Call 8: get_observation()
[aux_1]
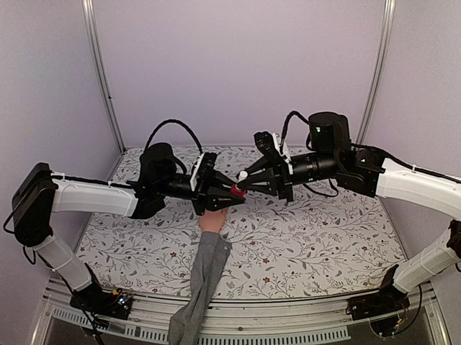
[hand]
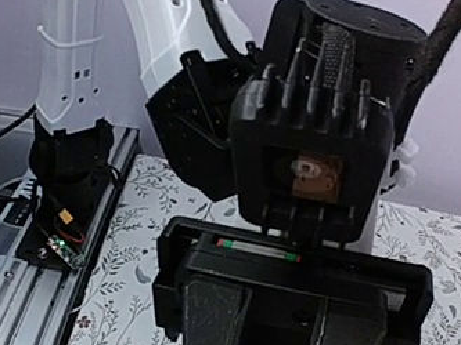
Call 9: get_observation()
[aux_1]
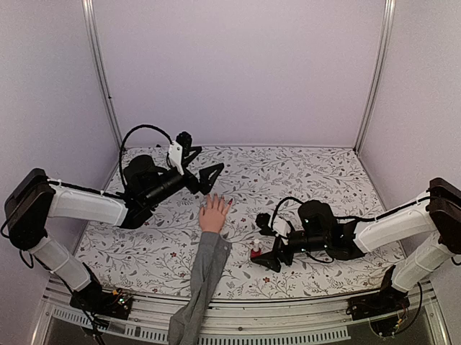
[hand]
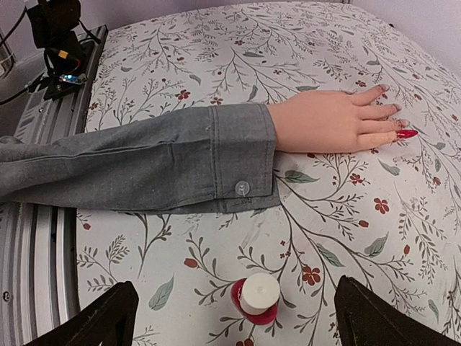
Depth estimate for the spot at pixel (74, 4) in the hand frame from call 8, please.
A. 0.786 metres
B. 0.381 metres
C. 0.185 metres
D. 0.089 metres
B. 0.381 metres
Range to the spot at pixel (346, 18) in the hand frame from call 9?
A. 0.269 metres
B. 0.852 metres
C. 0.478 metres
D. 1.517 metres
C. 0.478 metres
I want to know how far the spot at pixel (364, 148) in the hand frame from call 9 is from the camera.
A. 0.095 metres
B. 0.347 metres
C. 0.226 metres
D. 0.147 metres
C. 0.226 metres
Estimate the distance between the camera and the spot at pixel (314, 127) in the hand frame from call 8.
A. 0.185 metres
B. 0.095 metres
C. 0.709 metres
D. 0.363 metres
B. 0.095 metres
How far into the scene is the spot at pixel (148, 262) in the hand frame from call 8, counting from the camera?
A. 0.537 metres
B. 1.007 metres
A. 0.537 metres
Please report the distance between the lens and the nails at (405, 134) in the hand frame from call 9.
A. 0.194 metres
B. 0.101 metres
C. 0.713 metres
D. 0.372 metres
A. 0.194 metres
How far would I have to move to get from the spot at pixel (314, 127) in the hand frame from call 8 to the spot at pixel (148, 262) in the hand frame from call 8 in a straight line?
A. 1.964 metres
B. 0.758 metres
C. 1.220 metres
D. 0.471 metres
D. 0.471 metres
